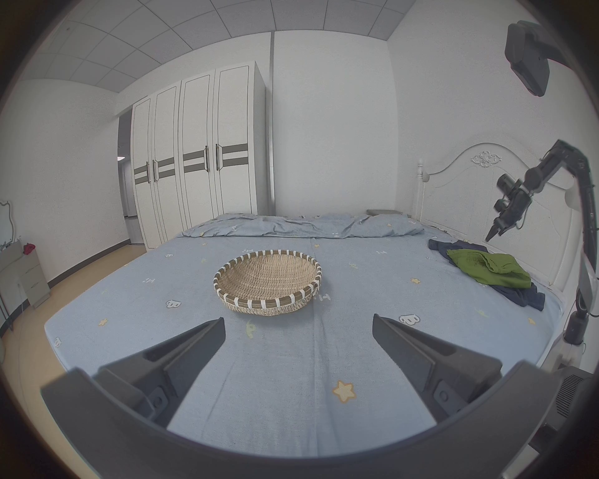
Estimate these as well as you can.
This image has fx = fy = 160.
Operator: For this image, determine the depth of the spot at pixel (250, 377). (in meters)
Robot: 0.21 m.
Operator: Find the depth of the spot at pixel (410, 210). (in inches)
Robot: 62 in.
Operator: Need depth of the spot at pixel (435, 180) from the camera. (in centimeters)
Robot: 106 cm.
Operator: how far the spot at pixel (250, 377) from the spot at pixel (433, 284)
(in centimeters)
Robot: 57 cm.
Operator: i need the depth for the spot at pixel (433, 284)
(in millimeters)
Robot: 429 mm.
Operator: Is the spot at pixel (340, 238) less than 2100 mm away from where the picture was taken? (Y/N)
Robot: Y.
